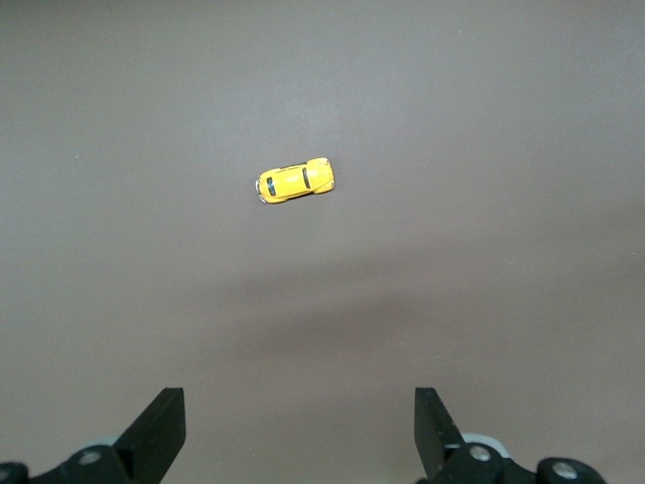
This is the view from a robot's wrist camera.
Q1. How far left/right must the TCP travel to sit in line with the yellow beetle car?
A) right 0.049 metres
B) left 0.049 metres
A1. B

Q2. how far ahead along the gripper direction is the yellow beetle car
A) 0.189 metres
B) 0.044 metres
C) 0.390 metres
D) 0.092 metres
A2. C

